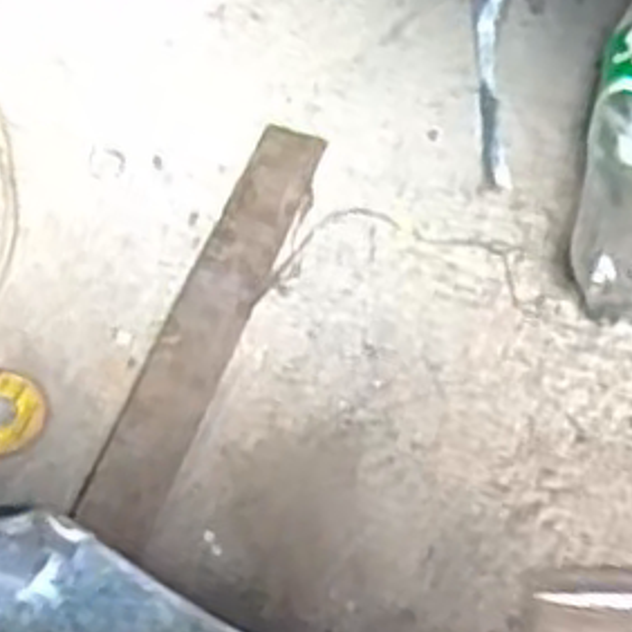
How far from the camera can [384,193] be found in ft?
3.465

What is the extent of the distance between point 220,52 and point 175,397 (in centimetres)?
33.7

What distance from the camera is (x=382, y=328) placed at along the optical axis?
98.7cm

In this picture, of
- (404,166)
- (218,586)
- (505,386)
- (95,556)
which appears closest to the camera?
(95,556)

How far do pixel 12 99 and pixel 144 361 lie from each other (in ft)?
0.884

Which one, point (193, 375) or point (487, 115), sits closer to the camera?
point (193, 375)

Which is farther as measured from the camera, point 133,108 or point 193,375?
point 133,108

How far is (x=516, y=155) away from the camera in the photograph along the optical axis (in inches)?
42.42

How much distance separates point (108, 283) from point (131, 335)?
0.047 m

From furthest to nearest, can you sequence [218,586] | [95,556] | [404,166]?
[404,166], [218,586], [95,556]

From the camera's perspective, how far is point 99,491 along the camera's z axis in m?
0.885

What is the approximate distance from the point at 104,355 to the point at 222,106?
0.831ft

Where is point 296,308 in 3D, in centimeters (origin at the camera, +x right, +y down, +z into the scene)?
(-1.4, -0.5, 98.8)

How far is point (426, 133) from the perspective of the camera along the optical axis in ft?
3.578

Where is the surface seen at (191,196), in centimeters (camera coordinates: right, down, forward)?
(-9.5, -9.0, 104.2)

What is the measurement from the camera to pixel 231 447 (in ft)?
2.999

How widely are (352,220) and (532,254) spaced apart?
0.133 m

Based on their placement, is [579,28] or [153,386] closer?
[153,386]

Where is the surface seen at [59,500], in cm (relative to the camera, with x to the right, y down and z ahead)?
(-16.8, 12.1, 88.0)

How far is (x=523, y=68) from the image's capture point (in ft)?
3.724

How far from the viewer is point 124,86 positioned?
110.3 centimetres

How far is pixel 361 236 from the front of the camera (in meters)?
1.031

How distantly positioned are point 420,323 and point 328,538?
0.186m
